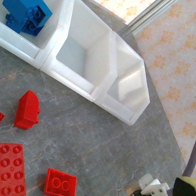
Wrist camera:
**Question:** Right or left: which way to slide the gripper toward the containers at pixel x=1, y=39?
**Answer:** Going by the photo, left.

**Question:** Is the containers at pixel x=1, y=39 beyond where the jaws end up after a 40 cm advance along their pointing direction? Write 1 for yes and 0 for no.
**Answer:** 0

